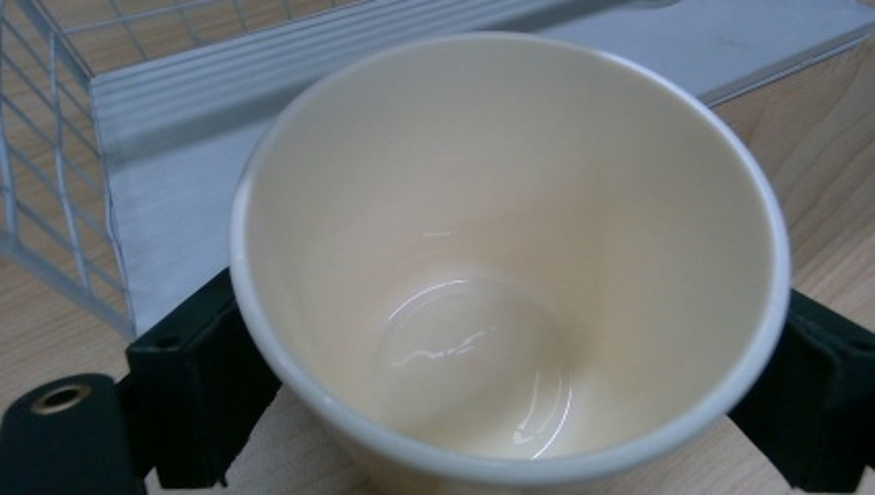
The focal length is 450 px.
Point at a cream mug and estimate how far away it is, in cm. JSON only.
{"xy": [512, 252], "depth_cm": 13.2}
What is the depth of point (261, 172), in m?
0.072
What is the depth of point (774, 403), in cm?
7.0
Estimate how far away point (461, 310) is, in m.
0.137
